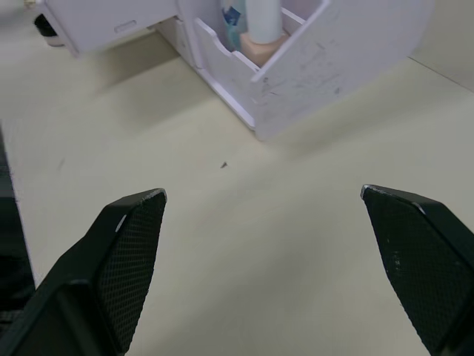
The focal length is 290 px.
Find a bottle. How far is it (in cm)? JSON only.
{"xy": [265, 36], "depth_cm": 19.9}
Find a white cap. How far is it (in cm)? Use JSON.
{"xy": [264, 12], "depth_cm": 18.7}
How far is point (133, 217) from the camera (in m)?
0.07
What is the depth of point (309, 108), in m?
0.26
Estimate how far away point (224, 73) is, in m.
0.26
